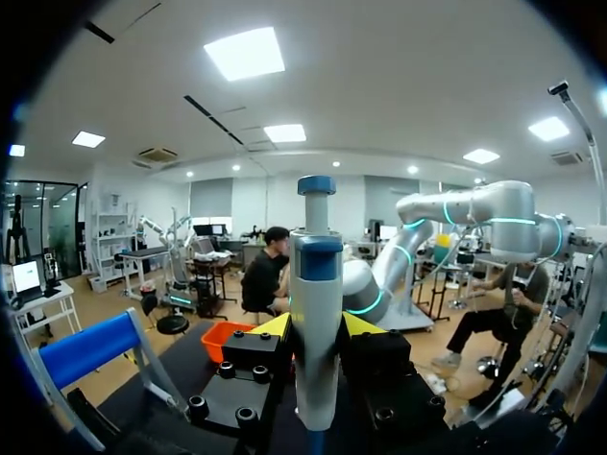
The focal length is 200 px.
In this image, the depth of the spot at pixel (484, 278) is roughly 3.01 metres.
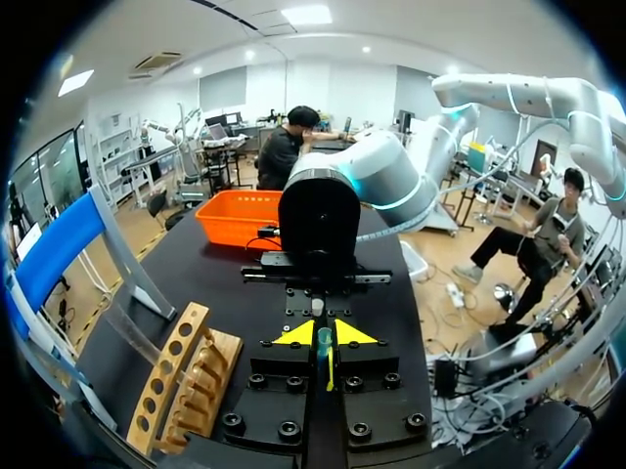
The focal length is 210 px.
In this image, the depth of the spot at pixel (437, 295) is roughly 1.33 metres.
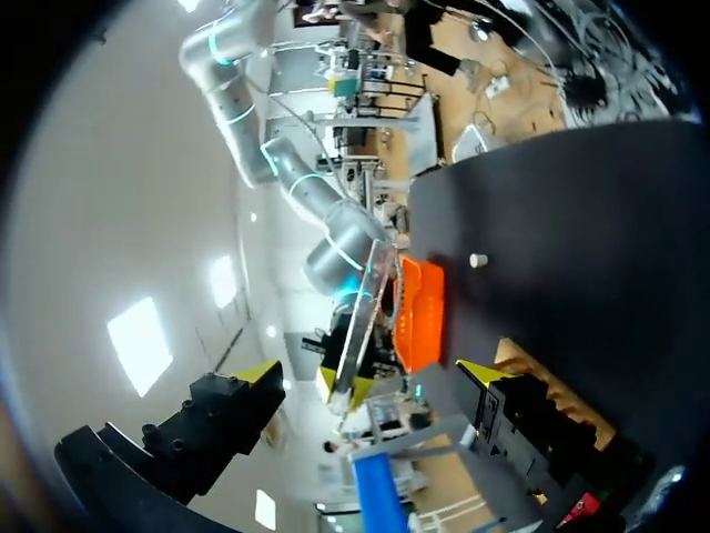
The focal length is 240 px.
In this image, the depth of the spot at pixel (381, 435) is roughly 2.65 metres.
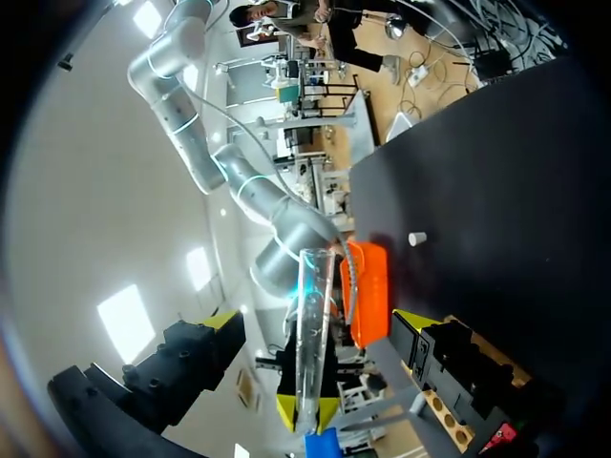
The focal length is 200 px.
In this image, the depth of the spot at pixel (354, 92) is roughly 1.99 metres.
